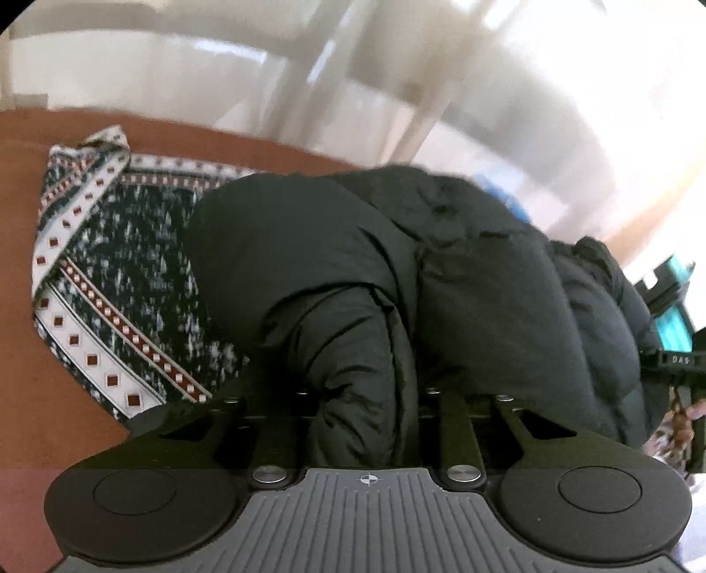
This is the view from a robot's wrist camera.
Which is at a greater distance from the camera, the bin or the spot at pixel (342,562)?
no bin in view
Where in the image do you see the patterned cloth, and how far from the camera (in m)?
(133,265), 0.20 m
